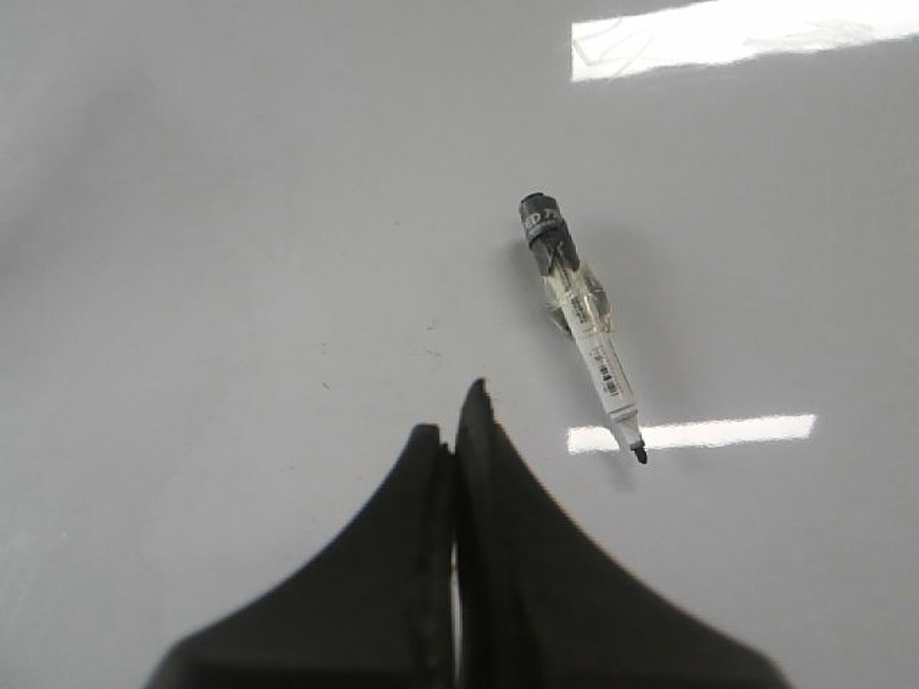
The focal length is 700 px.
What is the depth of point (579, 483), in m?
0.34
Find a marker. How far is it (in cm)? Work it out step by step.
Pixel: (576, 297)
Edge pixels: (524, 198), (638, 425)
Size in the image = sqrt((638 - 524)**2 + (425 - 198)**2) = 254 px
Physical size ~ 12.0 cm
Depth = focal length * physical size / size in the image = 700 * 12.0 / 254 = 33.1 cm
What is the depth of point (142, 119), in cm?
40.3
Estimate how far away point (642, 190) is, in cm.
36.9
